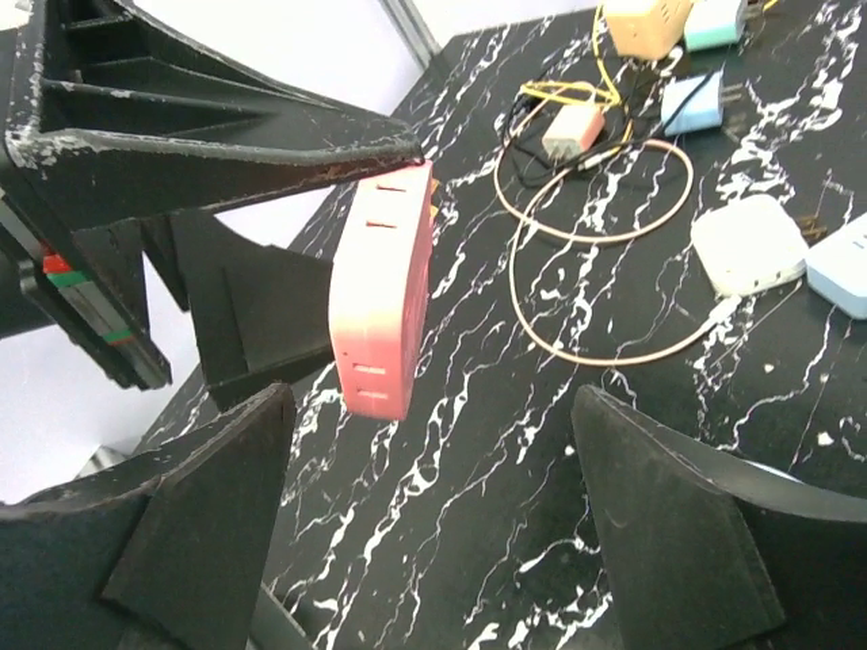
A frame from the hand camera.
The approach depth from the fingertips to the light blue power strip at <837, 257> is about 0.14 m.
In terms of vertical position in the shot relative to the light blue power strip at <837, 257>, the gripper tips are further down.
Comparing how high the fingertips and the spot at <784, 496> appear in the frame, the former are higher.
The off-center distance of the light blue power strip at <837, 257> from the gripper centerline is 0.23 m right.
